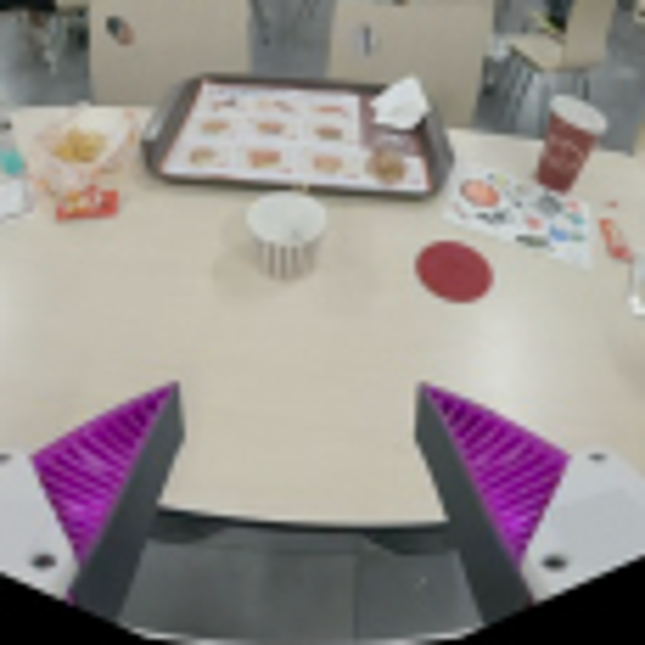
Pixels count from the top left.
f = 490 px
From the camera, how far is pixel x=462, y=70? 922 millimetres
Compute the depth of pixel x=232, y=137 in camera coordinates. 660 millimetres
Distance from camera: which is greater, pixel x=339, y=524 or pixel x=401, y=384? Pixel x=401, y=384
